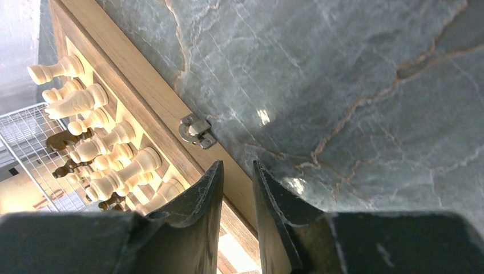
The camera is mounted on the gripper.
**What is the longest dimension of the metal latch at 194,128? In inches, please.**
approx. 1.0 inches

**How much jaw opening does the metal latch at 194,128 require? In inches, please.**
approx. 0.7 inches

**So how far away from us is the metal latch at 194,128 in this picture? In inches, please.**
approx. 6.1 inches

